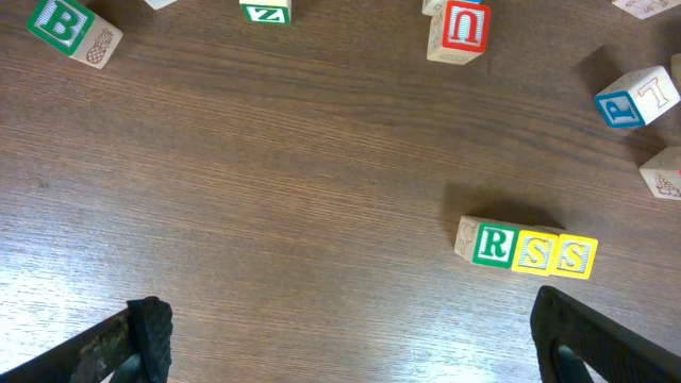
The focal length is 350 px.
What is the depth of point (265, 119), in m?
0.249
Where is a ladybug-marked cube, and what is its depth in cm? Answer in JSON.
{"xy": [642, 95], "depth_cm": 24.0}
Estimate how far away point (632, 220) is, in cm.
28.2
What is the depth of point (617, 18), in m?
0.264
